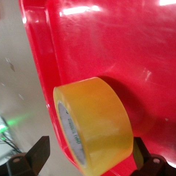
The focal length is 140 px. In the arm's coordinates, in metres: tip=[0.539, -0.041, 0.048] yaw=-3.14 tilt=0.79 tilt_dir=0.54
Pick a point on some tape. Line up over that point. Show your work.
Tape: pixel (101, 121)
Where the gripper would land: (117, 119)
Gap right in the picture ≈ 0.017 m (measured parallel to the ground, though from here the point appears left of the landing spot)
Gap up in the picture ≈ 0.040 m
Picture right, in the arm's axes = (cos(yaw), sin(yaw)) = (cos(-3.14), sin(-3.14)) = (-1.000, -0.002)
Picture up, in the arm's axes = (-sin(yaw), cos(yaw)) = (0.002, -1.000)
Move = gap right · picture right + gap up · picture up = 0.017 · (-1.000, -0.002) + 0.040 · (0.002, -1.000) = (-0.017, -0.040) m
New position = tip + move = (0.539, -0.041) + (-0.017, -0.040) = (0.522, -0.081) m
Distance to move = √((-0.017)² + (-0.040)²) = 0.043 m
Lined up before moving (within 0.02 m)? 0.043 ≥ 0.02, so no
